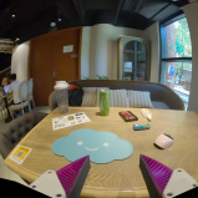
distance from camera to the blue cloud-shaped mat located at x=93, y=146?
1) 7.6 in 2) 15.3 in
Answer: 2) 15.3 in
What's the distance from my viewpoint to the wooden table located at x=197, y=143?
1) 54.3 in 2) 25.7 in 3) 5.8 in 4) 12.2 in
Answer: 4) 12.2 in
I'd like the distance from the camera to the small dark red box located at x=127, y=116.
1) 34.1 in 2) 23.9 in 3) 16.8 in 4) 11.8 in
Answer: 2) 23.9 in
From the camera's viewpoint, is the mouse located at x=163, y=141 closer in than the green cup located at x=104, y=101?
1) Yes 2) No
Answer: 1) Yes
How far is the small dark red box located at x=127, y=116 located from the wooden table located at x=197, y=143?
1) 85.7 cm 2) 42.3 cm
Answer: 2) 42.3 cm
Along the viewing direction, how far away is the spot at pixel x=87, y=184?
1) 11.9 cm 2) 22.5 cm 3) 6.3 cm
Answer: 2) 22.5 cm
